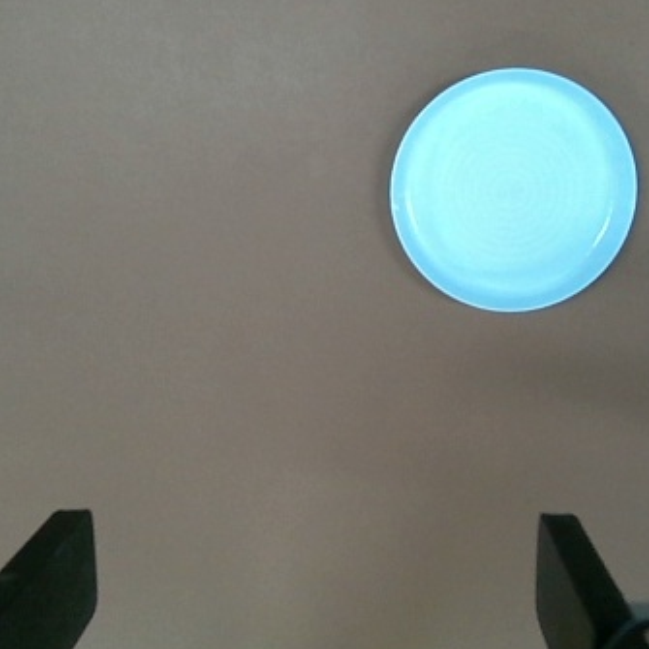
The blue plate — how wide is it in reality? approximately 186 mm
